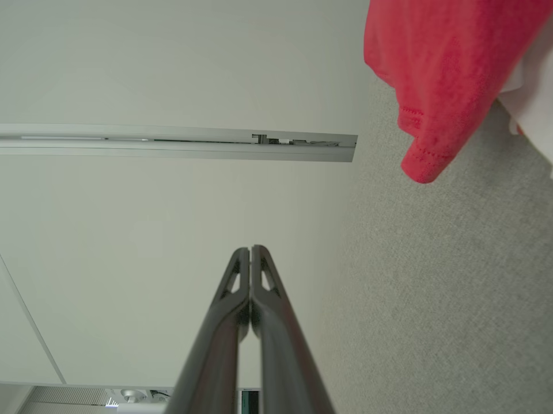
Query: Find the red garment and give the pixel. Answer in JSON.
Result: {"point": [444, 69]}
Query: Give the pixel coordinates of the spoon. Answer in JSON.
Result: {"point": null}
